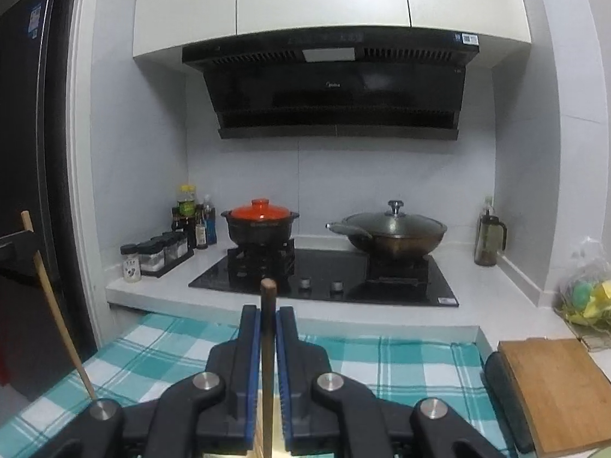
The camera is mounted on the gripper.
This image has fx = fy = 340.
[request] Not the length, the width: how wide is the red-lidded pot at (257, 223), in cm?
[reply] 20.3cm
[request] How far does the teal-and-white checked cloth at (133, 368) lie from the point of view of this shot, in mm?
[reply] 643mm
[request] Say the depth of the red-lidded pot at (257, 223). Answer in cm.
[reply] 101.0cm
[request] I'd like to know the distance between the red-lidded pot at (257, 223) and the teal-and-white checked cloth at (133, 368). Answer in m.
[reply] 0.552m
